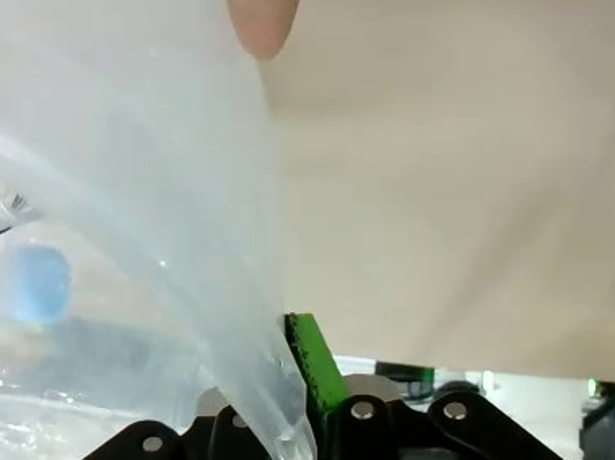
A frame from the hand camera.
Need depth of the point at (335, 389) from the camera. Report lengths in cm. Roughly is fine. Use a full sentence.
The point at (335, 389) has a depth from the camera of 12 cm.
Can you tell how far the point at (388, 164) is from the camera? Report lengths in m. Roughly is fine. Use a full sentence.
In camera coordinates, the point at (388, 164) has a depth of 0.34 m.
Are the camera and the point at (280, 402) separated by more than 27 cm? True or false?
false
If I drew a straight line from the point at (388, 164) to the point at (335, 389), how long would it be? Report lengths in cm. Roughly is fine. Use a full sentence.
Measured in 3D, the distance from the point at (388, 164) to the point at (335, 389) is 23 cm.
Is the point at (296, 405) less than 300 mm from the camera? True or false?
true
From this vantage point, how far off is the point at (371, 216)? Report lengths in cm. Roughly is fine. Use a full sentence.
The depth of the point at (371, 216) is 37 cm.
